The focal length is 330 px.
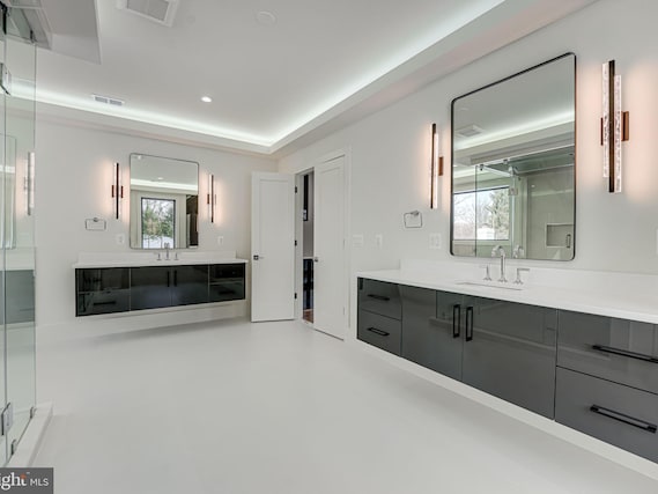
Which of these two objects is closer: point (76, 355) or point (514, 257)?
point (514, 257)

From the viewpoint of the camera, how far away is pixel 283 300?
15.8 feet

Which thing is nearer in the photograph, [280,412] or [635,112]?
[635,112]

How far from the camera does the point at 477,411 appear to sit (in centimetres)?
223

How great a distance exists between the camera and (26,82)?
2224 mm

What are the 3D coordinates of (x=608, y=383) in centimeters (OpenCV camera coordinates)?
(116, 57, 130)

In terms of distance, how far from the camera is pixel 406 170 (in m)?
3.02

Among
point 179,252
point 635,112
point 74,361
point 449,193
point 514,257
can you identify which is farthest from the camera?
point 179,252

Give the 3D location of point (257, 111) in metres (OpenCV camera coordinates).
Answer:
(-0.87, -1.66, 4.03)

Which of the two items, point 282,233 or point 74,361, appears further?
point 282,233

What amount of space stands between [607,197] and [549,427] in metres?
1.26

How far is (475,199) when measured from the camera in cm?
243

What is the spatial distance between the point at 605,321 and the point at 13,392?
315 cm

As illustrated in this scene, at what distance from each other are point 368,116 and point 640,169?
2.40 meters

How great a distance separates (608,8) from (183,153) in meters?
4.67

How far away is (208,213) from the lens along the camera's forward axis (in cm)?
488

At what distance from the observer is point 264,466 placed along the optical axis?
1720mm

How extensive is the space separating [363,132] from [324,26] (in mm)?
1291

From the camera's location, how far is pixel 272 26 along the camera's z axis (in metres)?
2.39

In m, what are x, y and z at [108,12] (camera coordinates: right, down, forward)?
(-1.50, -1.60, 2.30)

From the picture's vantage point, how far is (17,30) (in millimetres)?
2139

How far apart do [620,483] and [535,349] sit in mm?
741

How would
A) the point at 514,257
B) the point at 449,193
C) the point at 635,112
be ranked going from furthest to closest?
the point at 449,193
the point at 514,257
the point at 635,112
